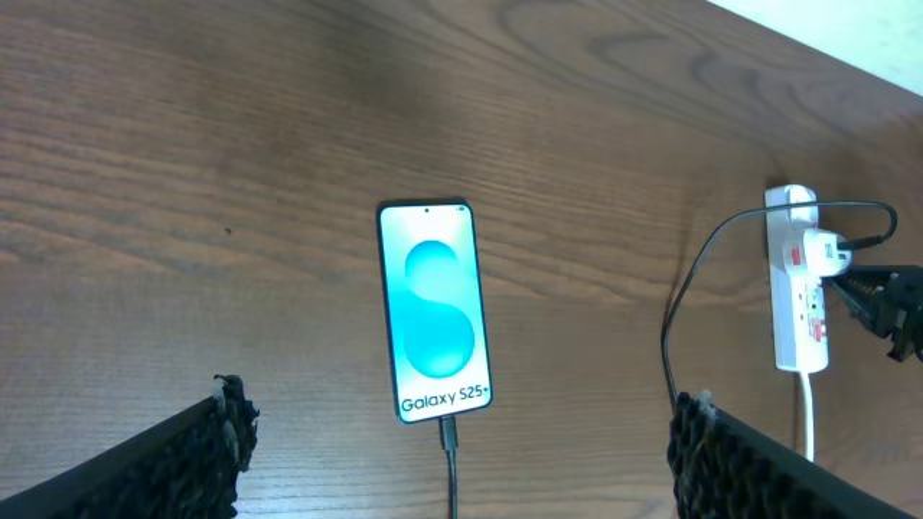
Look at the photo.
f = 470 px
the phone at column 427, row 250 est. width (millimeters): 74
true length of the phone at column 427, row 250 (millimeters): 158
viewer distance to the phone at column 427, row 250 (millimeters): 347
